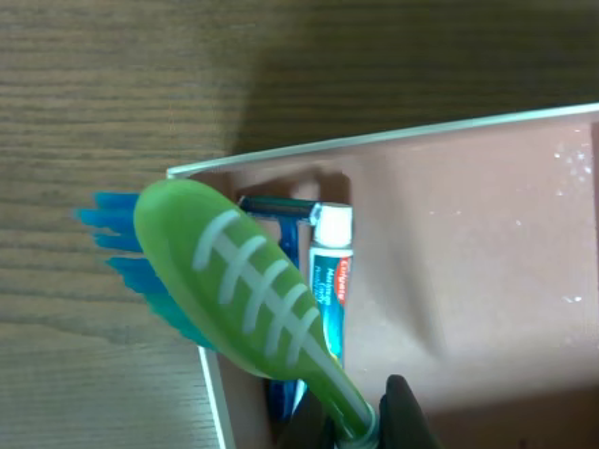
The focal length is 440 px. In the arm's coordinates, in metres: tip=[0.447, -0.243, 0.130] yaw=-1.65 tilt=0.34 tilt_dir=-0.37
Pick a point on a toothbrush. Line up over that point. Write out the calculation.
Toothbrush: at (228, 276)
Spot straight below the gripper: (318, 287)
Gap right in the image ≈ -0.020 m
Gap up in the image ≈ 0.033 m
Image right, in the arm's axes = (cos(yaw), sin(yaw)) = (cos(-1.65), sin(-1.65)) = (-0.079, -0.997)
Image up, in the arm's axes = (-sin(yaw), cos(yaw)) = (0.997, -0.079)
Move = gap right · image right + gap up · image up = -0.020 · (-0.079, -0.997) + 0.033 · (0.997, -0.079) = (0.034, 0.017) m
Target = tip + move = (0.447, -0.243) + (0.034, 0.017) = (0.481, -0.226) m
Length of the move = √(0.034² + 0.017²) = 0.038 m
Already lined up (within 0.02 m)? 0.038 ≥ 0.02, so no
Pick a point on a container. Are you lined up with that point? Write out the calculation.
Container: at (561, 299)
Spot straight below the gripper: (318, 287)
Gap right in the image ≈ 0.133 m
Gap up in the image ≈ -0.013 m
Image right, in the arm's axes = (cos(yaw), sin(yaw)) = (cos(-1.65), sin(-1.65)) = (-0.079, -0.997)
Image up, in the arm's axes = (-sin(yaw), cos(yaw)) = (0.997, -0.079)
Move = gap right · image right + gap up · image up = 0.133 · (-0.079, -0.997) + (-0.013) · (0.997, -0.079) = (-0.023, -0.132) m
Target = tip + move = (0.447, -0.243) + (-0.023, -0.132) = (0.424, -0.375) m
Length of the move = √((-0.023)² + (-0.132)²) = 0.134 m
Lined up (within 0.02 m)? 0.134 ≥ 0.02, so no
